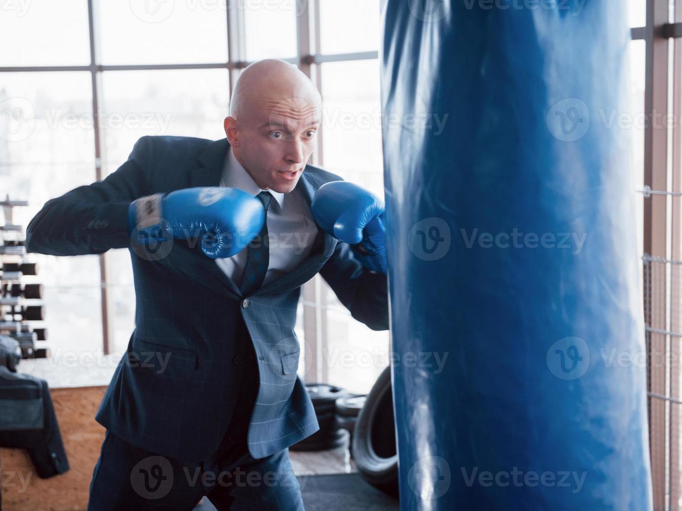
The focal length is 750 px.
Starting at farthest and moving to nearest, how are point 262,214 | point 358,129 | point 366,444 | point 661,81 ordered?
point 358,129
point 366,444
point 661,81
point 262,214

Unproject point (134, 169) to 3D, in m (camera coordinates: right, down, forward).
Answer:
(-0.56, -0.23, 2.01)

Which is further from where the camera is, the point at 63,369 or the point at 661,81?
the point at 63,369

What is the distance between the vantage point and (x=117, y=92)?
18.6 feet

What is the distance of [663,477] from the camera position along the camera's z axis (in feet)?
11.0

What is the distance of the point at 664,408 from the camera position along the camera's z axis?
3326 millimetres

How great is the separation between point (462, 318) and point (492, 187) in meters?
0.21

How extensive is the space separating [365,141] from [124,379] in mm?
3499

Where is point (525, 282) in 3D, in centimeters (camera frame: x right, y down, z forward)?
(29, 4, 117)

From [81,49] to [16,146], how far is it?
89 cm

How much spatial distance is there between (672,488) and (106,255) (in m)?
4.22

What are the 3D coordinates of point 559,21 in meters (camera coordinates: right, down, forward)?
(0.34, -0.37, 1.18)

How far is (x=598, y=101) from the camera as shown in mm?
1216

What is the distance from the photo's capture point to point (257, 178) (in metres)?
1.96

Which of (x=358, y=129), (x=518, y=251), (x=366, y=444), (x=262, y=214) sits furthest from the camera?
(x=358, y=129)

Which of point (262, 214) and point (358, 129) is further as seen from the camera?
point (358, 129)

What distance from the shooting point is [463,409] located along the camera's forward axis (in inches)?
47.7

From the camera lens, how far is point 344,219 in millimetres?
1859

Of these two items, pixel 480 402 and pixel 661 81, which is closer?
pixel 480 402

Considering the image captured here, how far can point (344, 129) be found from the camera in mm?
5353

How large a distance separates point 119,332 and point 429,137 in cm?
510

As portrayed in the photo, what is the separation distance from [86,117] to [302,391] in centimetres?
419

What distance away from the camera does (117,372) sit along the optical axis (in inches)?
81.3
